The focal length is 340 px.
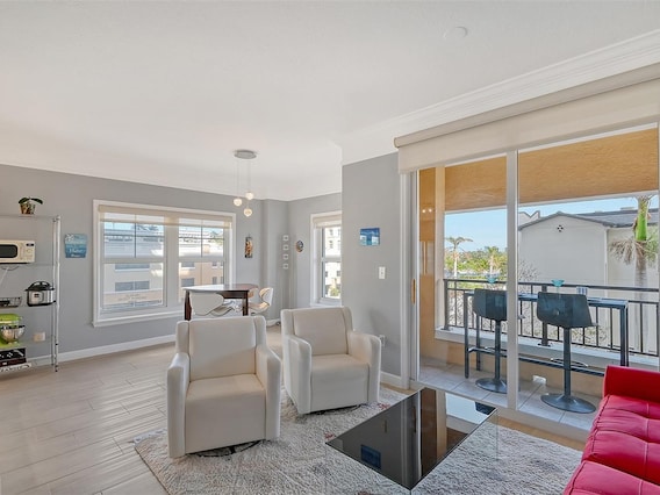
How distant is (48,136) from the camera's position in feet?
12.0

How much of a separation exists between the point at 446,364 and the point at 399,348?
1.71ft

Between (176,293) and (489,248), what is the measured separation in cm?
454

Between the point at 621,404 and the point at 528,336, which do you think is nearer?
the point at 621,404

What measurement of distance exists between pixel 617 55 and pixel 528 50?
58 cm

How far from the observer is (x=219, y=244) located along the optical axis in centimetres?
590

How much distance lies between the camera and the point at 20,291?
3893 millimetres

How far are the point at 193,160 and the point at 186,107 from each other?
1.87m

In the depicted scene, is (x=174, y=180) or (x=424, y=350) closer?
(x=424, y=350)

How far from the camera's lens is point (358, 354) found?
10.2 ft

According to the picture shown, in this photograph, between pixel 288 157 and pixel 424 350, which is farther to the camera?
pixel 288 157

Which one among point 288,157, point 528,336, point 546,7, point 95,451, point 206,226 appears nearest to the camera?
point 546,7

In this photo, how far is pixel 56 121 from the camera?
10.7 ft

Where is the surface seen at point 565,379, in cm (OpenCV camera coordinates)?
(204, 115, 302)

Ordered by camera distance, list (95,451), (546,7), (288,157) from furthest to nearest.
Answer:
(288,157)
(95,451)
(546,7)

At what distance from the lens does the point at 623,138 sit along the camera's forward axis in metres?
2.57

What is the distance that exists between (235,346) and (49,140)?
339cm

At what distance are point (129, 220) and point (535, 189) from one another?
5.03 m

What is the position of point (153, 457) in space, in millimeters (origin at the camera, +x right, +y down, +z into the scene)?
(-1175, 1396, 2190)

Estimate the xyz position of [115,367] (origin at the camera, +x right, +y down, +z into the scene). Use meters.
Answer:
(-2.59, 1.45, 3.95)

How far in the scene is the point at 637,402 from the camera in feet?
6.63

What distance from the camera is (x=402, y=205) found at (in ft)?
11.4

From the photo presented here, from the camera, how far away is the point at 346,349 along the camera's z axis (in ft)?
10.7
